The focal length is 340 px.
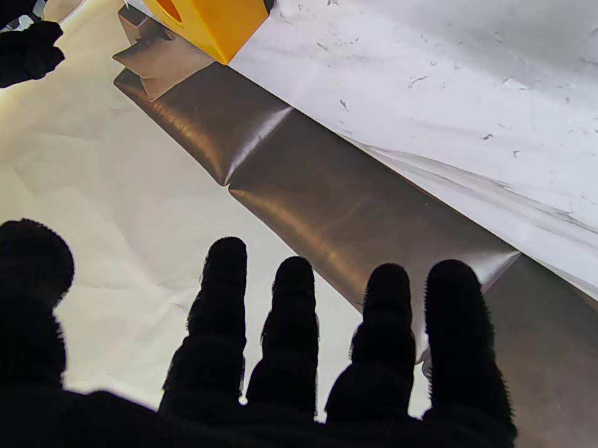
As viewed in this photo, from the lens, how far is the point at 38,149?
0.688 m

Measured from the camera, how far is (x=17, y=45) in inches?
10.45

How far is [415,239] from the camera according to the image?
476mm

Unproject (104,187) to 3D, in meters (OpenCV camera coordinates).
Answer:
(-0.374, -0.070, 0.623)

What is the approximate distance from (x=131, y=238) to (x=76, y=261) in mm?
118

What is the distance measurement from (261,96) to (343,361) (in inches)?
18.01

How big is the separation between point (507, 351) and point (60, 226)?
2.450ft

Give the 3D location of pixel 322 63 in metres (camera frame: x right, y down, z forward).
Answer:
(0.024, -0.173, 0.373)

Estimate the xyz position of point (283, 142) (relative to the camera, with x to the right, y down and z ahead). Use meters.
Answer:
(-0.028, -0.135, 0.568)

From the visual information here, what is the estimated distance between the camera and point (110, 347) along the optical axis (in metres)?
0.526

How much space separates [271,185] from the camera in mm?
546

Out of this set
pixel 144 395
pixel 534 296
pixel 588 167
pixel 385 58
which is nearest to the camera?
pixel 588 167

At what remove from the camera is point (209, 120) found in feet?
2.023

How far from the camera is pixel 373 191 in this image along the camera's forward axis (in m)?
0.507

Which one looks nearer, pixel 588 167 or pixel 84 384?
pixel 588 167

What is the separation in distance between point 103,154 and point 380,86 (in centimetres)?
56.4

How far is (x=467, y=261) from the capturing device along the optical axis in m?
0.455

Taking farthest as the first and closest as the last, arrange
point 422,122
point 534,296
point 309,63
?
point 534,296, point 309,63, point 422,122

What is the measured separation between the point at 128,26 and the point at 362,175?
0.657 metres

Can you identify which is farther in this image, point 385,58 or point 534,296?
point 534,296

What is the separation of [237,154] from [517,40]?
448mm

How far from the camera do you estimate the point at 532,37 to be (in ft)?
0.605
